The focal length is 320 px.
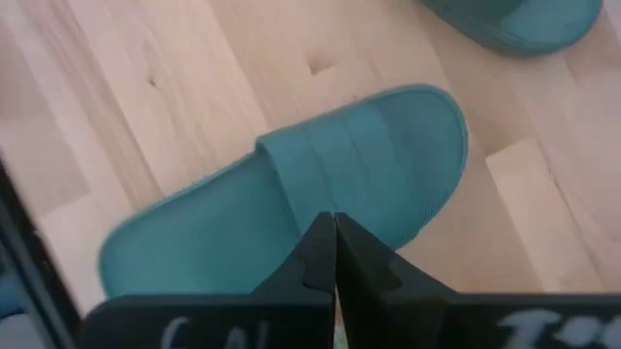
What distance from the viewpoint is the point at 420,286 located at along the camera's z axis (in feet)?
0.194

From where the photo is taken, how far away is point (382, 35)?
240 millimetres

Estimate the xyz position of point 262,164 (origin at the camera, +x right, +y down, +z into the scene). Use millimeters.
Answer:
(-31, -7, 207)

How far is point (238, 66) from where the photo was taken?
0.237 metres

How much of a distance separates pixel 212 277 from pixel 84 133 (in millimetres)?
146

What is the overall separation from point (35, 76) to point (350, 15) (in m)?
0.240

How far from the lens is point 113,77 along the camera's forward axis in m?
0.235

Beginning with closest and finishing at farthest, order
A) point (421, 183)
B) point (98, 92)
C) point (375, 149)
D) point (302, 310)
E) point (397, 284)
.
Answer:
point (302, 310) < point (397, 284) < point (375, 149) < point (421, 183) < point (98, 92)

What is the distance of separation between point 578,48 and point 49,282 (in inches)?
17.24

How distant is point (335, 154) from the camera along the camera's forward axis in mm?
180

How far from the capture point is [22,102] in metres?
0.233

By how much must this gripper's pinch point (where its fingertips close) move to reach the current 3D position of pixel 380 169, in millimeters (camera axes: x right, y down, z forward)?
(30, -22, 75)

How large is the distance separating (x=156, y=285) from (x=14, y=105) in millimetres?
175

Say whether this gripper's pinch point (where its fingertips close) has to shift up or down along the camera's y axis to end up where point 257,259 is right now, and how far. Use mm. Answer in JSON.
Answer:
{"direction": "down", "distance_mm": 36}

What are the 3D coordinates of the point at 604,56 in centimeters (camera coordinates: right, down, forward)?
(22.8, -9.2, 24.4)

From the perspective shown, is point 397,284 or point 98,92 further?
point 98,92

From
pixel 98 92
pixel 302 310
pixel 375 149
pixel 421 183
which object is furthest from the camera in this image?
pixel 98 92

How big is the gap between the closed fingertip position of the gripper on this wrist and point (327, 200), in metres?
0.065

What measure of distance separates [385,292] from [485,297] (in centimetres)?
2.7

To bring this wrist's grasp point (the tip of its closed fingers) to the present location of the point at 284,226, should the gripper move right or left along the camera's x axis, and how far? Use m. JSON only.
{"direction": "left", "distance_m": 0.027}

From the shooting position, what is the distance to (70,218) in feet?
0.769

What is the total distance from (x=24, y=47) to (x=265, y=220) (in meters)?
0.222

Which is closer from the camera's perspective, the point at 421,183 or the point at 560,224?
the point at 421,183

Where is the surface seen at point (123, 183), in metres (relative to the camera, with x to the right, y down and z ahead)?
(-0.139, 0.006, 0.235)

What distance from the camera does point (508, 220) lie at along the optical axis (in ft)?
0.789

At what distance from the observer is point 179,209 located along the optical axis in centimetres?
21.0

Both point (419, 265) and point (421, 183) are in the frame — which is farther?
point (419, 265)
